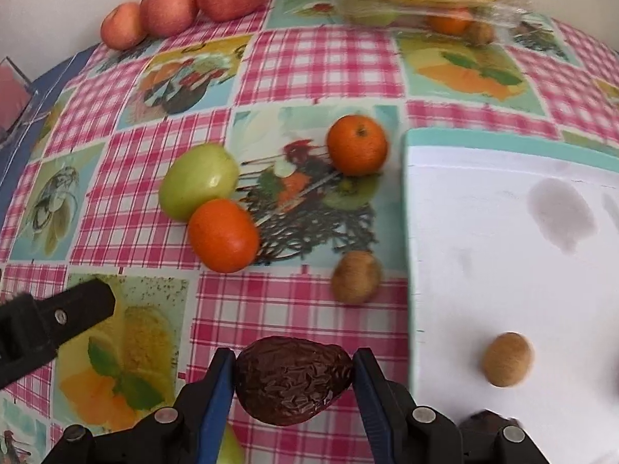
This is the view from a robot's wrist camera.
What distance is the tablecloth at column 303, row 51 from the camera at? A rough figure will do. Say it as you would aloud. Twenty-two centimetres
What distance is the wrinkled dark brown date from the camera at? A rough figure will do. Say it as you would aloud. Ten centimetres
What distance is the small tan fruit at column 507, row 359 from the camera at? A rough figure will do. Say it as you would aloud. Eleven centimetres
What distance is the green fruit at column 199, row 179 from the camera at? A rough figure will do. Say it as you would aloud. Sixteen centimetres
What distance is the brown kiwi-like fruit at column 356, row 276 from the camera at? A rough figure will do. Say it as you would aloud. Fourteen centimetres
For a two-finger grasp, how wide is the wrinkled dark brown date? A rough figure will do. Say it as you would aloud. Four centimetres
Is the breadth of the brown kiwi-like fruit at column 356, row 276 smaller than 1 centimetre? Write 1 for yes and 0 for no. 0
